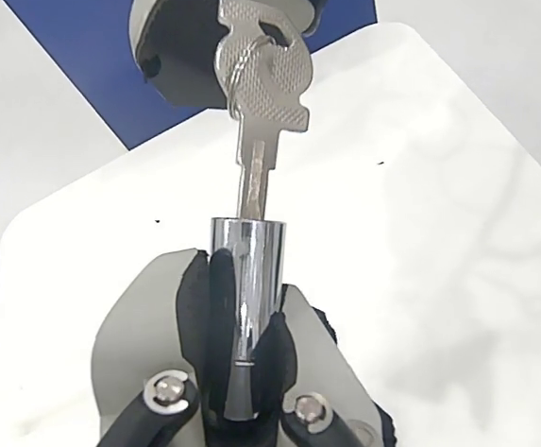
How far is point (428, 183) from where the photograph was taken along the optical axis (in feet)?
1.45

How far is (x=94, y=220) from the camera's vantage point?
57.0 cm

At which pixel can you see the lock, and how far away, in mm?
(246, 281), 110 mm

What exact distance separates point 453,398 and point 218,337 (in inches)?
11.09

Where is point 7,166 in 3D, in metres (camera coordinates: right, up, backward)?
(-1.085, 0.239, -1.840)

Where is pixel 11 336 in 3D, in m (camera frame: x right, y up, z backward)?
(-0.309, -0.132, -0.505)

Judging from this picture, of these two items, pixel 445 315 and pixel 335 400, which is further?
pixel 445 315

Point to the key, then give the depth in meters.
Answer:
(266, 91), 0.118 meters

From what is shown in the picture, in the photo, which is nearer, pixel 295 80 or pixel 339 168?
pixel 295 80

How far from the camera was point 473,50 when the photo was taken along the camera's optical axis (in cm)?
137.0

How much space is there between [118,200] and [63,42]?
0.665 ft

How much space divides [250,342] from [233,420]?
2.0cm

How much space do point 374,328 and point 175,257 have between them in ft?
0.96

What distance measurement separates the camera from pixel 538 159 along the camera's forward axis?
1101mm

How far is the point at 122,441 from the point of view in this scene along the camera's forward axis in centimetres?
7.4

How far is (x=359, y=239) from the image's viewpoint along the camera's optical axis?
0.43 meters

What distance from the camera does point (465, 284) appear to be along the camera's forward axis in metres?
0.37

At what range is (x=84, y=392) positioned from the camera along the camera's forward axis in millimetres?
390

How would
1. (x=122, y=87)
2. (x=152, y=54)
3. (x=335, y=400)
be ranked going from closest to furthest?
(x=335, y=400) → (x=152, y=54) → (x=122, y=87)
